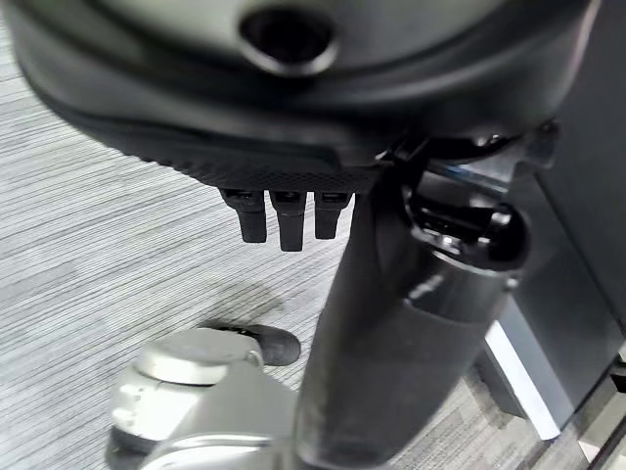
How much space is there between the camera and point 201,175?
0.079m

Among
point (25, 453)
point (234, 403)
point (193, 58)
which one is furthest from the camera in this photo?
point (25, 453)

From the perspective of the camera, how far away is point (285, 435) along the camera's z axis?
18.0 cm

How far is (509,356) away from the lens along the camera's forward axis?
56.3 centimetres

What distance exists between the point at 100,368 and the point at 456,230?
2.094 ft

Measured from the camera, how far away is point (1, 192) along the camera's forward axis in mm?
510

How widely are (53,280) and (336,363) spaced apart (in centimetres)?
63.5

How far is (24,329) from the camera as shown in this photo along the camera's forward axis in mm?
483

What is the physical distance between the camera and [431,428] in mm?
657

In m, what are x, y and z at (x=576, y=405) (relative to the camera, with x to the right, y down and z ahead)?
(0.480, 0.307, 0.568)

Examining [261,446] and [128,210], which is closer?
[261,446]

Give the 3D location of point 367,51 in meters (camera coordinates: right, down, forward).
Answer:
(0.006, -0.030, 0.046)

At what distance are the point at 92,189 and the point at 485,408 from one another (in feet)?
3.156

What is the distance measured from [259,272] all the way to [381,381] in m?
0.555

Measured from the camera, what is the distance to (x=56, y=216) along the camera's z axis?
528 millimetres

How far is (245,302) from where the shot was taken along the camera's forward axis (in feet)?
1.948

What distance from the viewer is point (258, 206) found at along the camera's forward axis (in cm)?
13.8

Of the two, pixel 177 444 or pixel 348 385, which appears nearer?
pixel 348 385

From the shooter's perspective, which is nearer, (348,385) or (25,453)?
(348,385)

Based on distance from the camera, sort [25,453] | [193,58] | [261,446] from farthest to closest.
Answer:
1. [25,453]
2. [261,446]
3. [193,58]

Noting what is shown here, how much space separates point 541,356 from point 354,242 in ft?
2.192

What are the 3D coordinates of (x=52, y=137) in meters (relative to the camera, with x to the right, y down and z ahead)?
(-0.514, -0.203, 0.551)

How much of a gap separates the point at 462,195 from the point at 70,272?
0.659m
